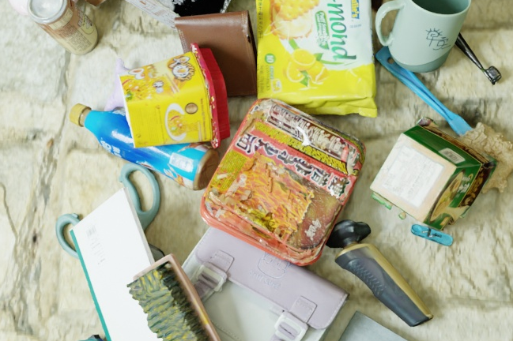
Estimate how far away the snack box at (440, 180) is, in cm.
88.1
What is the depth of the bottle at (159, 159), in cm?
99.7
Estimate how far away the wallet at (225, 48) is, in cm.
98.2
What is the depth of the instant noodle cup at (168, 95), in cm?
93.6
